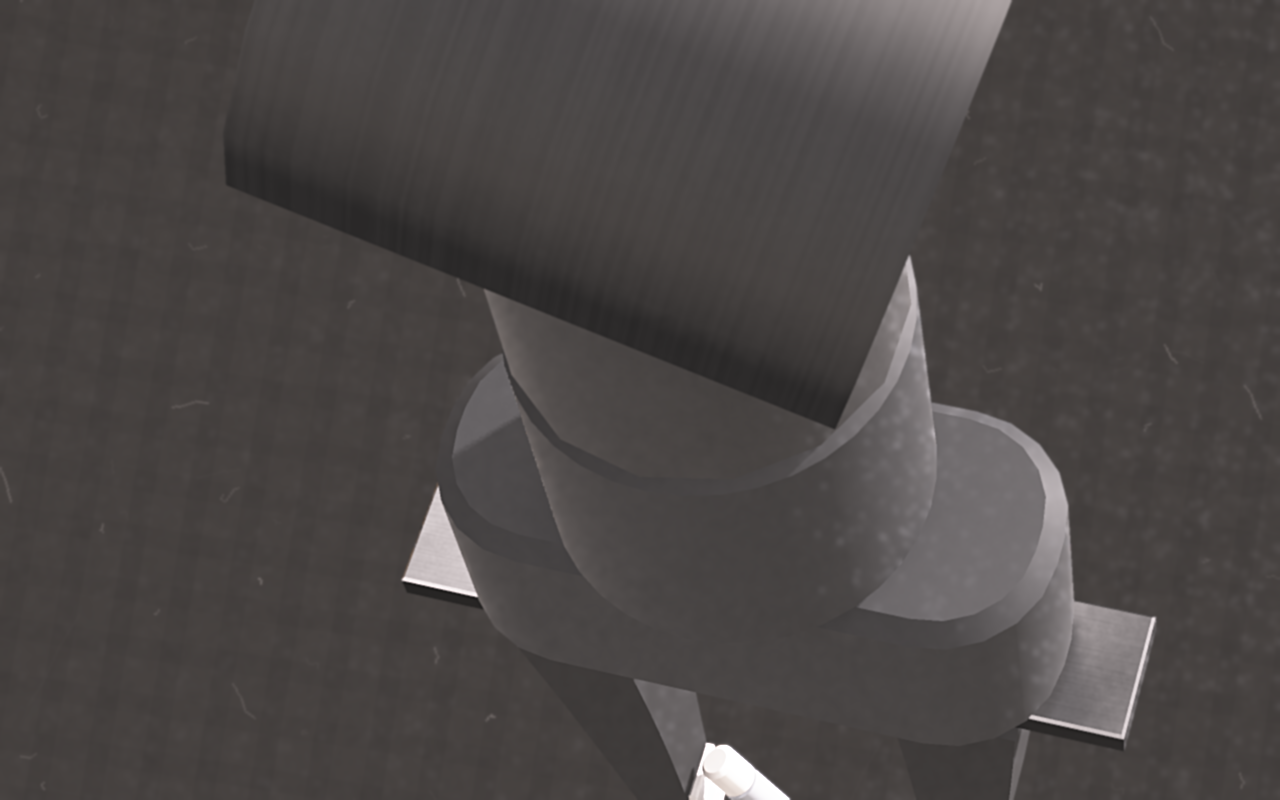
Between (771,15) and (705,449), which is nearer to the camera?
(771,15)

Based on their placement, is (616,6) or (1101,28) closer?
(616,6)

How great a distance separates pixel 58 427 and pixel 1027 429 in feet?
1.383

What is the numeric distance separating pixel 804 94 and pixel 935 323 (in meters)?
1.131

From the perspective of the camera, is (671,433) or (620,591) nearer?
(671,433)

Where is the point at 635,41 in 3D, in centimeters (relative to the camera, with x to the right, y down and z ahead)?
(-0.1, -4.4, 43.9)

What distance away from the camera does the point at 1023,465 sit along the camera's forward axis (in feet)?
1.906

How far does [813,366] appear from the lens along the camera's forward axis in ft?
1.495

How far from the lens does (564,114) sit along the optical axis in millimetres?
443

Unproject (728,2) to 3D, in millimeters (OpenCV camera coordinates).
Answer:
(11, -49, 439)

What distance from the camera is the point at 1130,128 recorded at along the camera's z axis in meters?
1.574

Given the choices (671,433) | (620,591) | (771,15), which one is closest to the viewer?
(771,15)

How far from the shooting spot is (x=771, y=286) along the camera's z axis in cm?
44.9

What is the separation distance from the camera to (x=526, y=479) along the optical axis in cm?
59.2

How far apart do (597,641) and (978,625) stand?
72 millimetres

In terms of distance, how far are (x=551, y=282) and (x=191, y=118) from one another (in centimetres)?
113.1

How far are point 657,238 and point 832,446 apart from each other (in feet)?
0.282

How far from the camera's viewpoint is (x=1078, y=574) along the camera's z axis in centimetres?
155.2

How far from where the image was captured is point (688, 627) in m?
0.566

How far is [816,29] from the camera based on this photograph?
439 mm

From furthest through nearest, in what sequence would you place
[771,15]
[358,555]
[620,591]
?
[358,555] → [620,591] → [771,15]

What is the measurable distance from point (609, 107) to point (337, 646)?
1.122 m

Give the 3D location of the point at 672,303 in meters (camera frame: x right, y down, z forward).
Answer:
(0.004, -0.012, 0.456)
